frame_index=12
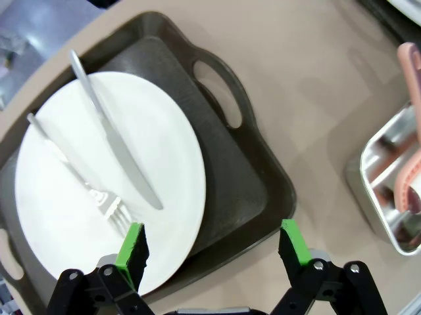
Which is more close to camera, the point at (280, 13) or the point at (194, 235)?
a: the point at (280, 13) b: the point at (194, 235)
b
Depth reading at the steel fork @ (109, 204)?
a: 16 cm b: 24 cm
b
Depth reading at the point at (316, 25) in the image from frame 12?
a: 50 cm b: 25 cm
b
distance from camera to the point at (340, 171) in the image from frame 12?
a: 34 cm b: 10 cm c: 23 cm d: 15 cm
c
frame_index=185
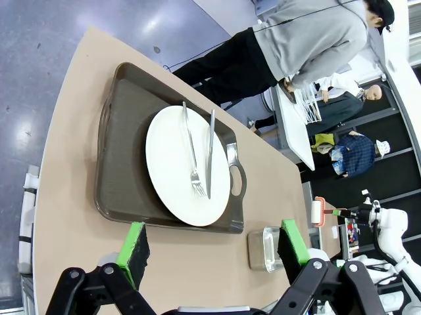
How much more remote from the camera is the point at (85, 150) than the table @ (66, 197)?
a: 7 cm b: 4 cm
b
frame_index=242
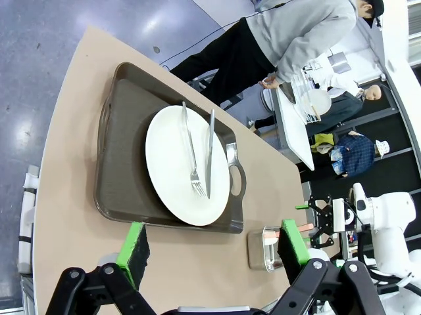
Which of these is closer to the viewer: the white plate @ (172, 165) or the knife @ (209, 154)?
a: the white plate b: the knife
a
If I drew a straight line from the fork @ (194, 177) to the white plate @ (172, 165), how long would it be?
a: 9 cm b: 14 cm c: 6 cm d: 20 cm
c
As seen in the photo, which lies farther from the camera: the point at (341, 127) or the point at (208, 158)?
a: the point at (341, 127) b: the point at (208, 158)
a
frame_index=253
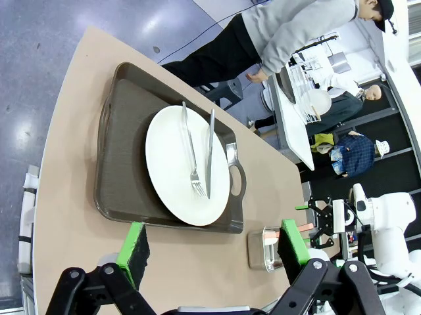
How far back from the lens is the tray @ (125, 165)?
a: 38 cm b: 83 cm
a
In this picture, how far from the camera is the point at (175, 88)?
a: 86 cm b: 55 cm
b
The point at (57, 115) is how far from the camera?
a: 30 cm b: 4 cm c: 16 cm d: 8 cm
a
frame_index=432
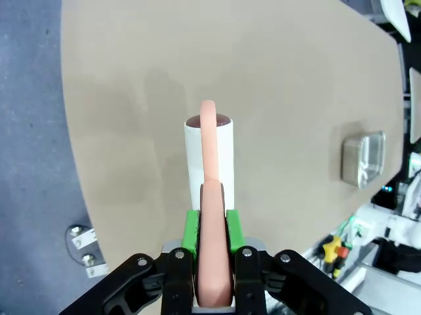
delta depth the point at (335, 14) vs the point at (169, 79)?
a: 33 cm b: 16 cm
b
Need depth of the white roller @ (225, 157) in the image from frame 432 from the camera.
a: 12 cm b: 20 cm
b
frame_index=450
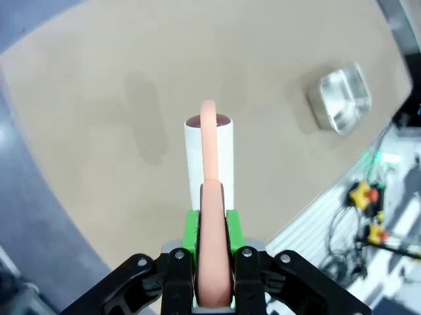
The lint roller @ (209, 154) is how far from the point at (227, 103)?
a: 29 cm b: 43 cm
a
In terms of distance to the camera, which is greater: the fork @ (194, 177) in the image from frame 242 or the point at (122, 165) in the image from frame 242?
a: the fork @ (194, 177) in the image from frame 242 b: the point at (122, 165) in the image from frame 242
a
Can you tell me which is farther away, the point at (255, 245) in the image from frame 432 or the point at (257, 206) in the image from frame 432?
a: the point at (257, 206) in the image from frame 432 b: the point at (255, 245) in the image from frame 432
a
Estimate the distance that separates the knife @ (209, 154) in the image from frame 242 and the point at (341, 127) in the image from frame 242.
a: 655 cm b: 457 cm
b
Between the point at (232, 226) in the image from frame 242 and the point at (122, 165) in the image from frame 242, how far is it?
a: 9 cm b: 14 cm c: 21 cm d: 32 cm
d
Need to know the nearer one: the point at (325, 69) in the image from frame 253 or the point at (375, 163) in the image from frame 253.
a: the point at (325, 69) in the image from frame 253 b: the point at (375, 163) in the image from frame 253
a
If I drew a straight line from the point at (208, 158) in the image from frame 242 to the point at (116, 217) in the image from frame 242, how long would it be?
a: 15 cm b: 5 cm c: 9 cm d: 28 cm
d
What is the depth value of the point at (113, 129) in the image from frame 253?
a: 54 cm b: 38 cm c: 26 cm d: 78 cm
b
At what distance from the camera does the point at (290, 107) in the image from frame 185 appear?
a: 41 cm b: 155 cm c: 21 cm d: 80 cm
b
